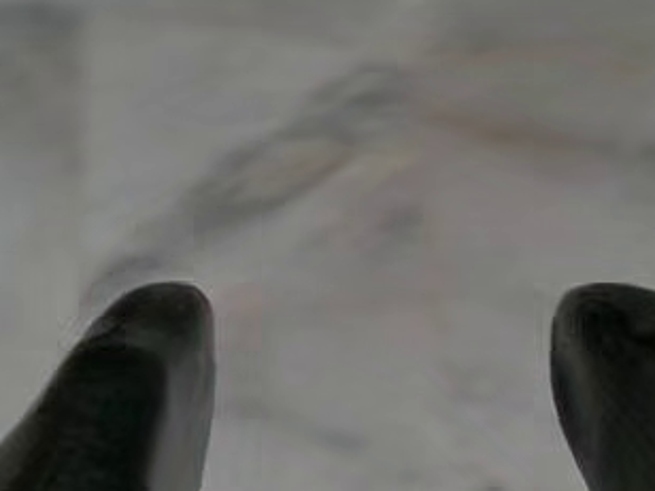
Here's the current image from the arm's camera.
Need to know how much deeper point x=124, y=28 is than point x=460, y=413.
11.9 centimetres.
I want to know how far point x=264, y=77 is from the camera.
88.2 centimetres.
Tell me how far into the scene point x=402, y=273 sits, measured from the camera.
81.9 centimetres.
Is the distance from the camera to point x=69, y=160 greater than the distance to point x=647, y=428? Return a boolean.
True
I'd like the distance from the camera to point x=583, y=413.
9.3 centimetres.
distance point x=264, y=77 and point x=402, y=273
24.5 centimetres.
